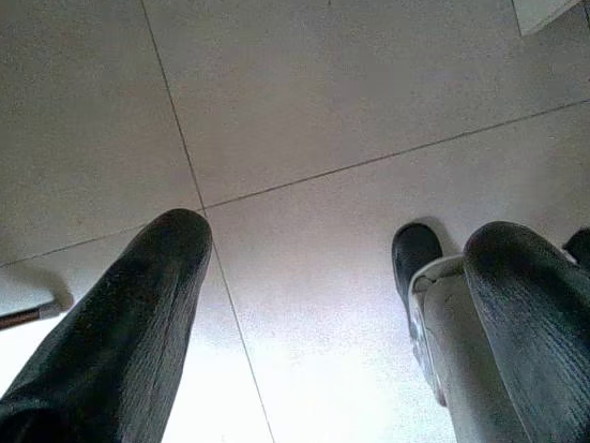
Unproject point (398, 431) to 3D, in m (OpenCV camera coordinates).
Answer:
(0.156, 0.315, 0.647)

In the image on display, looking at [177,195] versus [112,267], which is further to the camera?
[177,195]

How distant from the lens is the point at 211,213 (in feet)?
2.015

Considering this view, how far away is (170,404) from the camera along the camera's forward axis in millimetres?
83

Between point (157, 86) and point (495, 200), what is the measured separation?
0.493 m

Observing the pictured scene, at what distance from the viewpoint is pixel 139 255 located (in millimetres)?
79

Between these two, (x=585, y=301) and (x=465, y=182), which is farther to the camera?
(x=465, y=182)

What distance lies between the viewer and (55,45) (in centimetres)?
61.0

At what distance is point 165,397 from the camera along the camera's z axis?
0.078 metres

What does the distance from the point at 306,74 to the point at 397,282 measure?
1.004 feet

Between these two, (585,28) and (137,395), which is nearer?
(137,395)

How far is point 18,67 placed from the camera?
0.614m

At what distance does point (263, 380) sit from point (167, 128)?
0.388 metres

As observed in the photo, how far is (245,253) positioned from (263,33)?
0.299 m

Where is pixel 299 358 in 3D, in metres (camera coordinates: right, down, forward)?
(0.007, 0.198, 0.632)

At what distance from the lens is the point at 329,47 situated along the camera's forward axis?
57.4 cm

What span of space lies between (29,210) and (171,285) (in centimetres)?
68.2

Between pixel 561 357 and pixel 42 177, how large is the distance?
706mm

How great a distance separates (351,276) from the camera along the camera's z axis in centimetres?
60.4

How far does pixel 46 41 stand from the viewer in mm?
611

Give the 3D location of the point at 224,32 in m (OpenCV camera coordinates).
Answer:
(-0.095, -0.254, 0.584)
